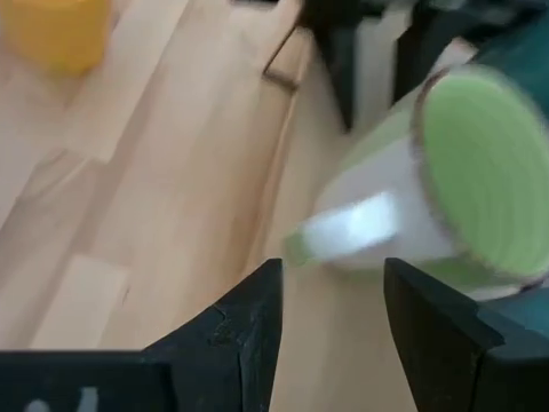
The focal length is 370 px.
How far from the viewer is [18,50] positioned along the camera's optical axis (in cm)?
32.4

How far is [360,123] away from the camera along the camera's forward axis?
10.11 inches

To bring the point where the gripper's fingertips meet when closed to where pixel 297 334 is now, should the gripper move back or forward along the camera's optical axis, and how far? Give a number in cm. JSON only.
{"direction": "forward", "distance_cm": 9.1}

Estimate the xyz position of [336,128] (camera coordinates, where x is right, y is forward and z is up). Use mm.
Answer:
(42, 248, 51)

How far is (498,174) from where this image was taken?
0.148m

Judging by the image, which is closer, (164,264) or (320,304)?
(320,304)

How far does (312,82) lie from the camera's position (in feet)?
0.823

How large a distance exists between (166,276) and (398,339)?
0.262m

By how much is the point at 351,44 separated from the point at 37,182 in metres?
0.259

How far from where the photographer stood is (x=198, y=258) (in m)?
0.338

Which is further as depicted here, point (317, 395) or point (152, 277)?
point (152, 277)

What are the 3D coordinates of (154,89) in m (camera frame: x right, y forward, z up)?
(-0.112, 0.363, 0.110)

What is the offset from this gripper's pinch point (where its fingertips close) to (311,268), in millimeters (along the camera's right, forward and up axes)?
(3, 104, -16)

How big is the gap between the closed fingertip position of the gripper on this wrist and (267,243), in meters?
0.102

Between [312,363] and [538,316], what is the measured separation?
118mm

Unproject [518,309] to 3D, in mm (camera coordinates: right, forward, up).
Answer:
(134, 193, -57)

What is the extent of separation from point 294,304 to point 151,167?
20.4 cm

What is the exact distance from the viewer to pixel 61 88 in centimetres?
33.1

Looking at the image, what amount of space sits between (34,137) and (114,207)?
8.2cm

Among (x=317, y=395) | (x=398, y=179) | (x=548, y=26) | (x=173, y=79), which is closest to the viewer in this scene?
(x=398, y=179)

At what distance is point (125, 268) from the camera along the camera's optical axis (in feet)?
1.027

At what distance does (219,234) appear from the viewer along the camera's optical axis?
351mm

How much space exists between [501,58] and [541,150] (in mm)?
130

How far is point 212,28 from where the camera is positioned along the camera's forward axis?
15.99 inches

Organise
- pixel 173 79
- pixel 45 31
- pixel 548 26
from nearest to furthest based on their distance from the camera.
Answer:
1. pixel 548 26
2. pixel 45 31
3. pixel 173 79

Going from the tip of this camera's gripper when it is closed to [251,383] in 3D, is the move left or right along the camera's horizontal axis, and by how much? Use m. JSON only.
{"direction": "left", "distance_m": 0.023}

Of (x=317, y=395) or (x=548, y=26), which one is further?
(x=548, y=26)
